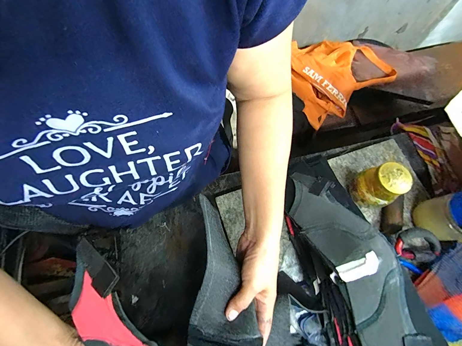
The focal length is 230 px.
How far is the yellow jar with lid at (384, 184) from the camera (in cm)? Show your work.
Edge pixels: (351, 196), (411, 174)
True span ≈ 11.1 cm
Span in pixels = sqrt((411 - 351)^2 + (196 - 174)^2) = 64 px
Depth = focal length * true span / span in pixels = 230 * 11.1 / 64 = 39.9 cm
